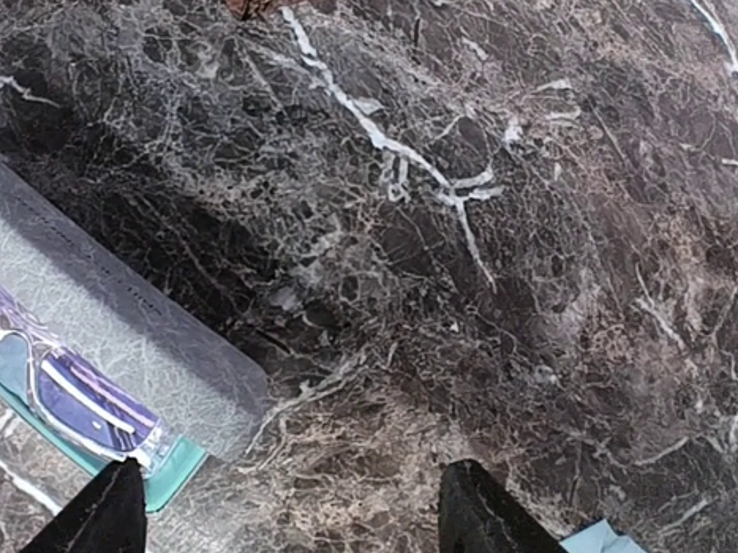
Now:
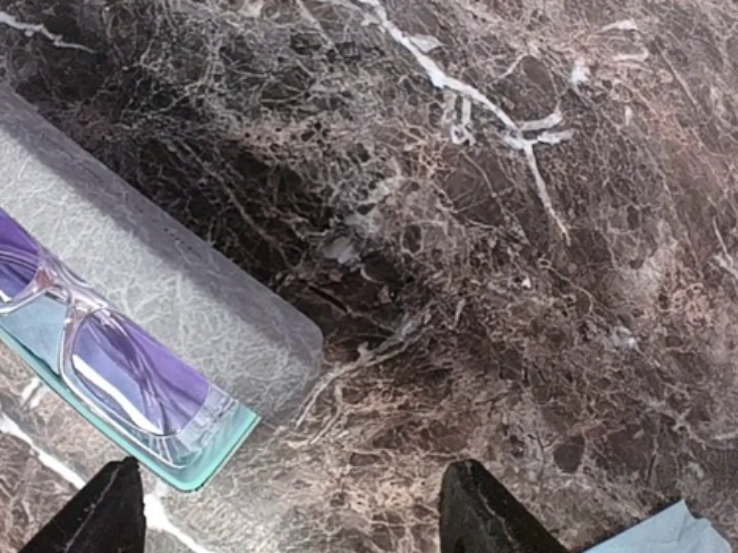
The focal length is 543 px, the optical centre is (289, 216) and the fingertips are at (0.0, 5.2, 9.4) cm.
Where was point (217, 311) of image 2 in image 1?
[176, 370]
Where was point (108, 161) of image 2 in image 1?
[74, 214]
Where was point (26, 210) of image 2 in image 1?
[9, 278]
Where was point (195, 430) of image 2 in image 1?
[155, 457]
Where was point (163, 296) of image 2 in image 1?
[130, 356]
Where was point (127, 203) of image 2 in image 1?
[95, 265]
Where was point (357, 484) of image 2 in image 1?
[301, 505]
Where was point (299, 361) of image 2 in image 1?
[245, 410]
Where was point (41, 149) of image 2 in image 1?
[21, 220]
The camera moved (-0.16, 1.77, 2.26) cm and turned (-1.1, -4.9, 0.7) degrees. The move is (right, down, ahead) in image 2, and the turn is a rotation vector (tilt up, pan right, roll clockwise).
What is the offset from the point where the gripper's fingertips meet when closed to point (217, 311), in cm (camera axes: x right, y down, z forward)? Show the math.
Same point in image 1: (176, 370)
Lens distortion: too large to triangulate
Depth ~ 12.3 cm
Right of the camera = (x - centre x) * depth / focal length = (217 - 289) * 12.3 / 543 = -1.6 cm
Down from the camera = (y - centre y) * depth / focal length = (311 - 216) * 12.3 / 543 = 2.2 cm
From the fingertips = (right, down, depth) - fingertips = (-1.6, 2.2, 12.3) - (0.0, 5.2, 9.4) = (-1.6, -3.0, 2.9) cm
Between the fingers? no
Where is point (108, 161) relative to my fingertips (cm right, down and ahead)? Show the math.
Same point in image 1: (74, 214)
Lens distortion: small
With the camera's turn undone = (74, 214) rotated by (1.1, 4.9, -0.7) degrees = (126, 206)
Disparity in y = 206 - 161 = 45 px
Pixels from centre = 206 - 216 = -10 px
Depth = (focal length * move down - pixels from centre * move ahead) / disparity = (543 * 1.77 - (-10) * 2.26) / 45 = (961.11 - (-22.6)) / 45 = 983.71 / 45 = 21.9 cm
Right of the camera ~ -7.6 cm
Down from the camera ~ -2.3 cm
From the fingertips = (right, down, depth) - fingertips = (-7.6, -2.3, 21.9) - (0.0, 5.2, 9.4) = (-7.6, -7.5, 12.5) cm
Between the fingers? no
